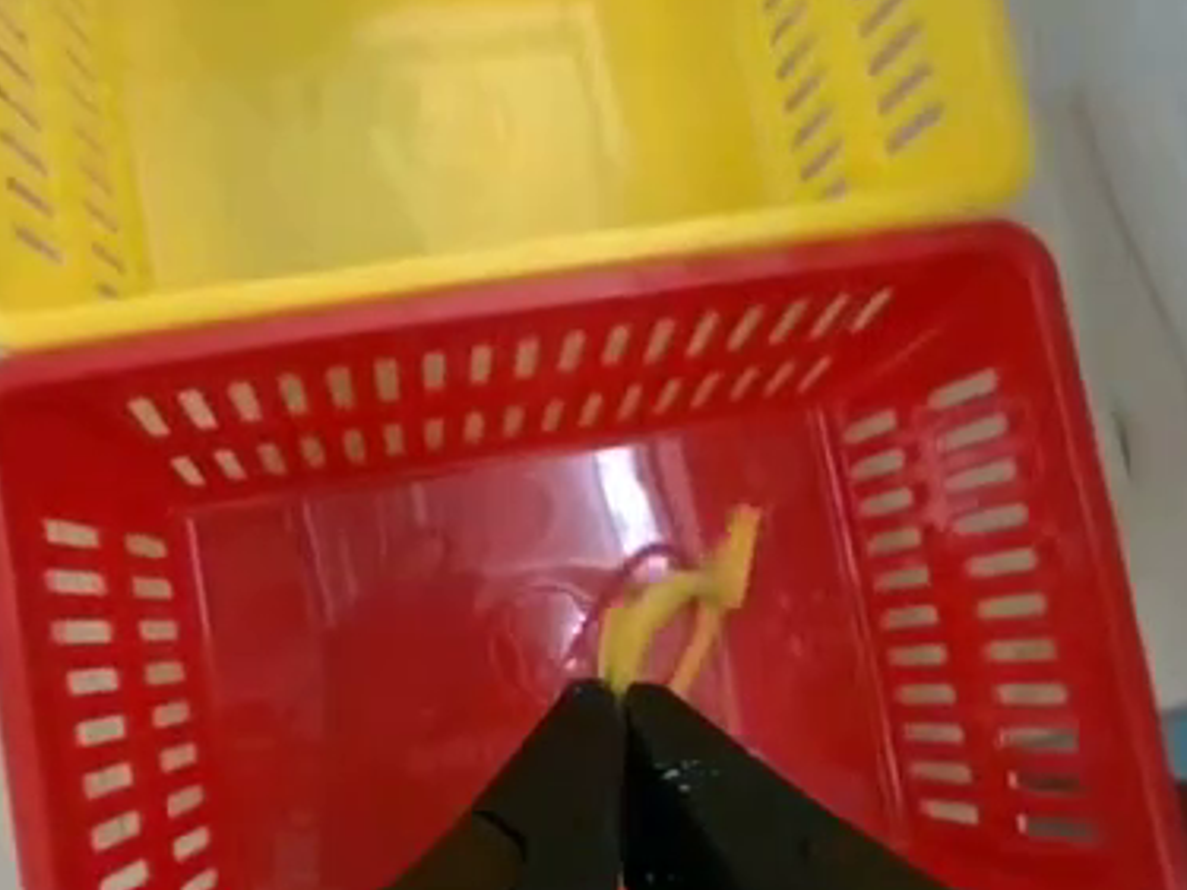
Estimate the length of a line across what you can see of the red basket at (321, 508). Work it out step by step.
True size ≈ 15.2 cm
Edges: (3, 707), (1122, 576)
Size in pixels = sqrt((1122 - 3)^2 + (707 - 576)^2) = 1127 px
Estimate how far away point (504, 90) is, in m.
0.201
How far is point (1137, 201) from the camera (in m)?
0.217
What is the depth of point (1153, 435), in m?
0.211
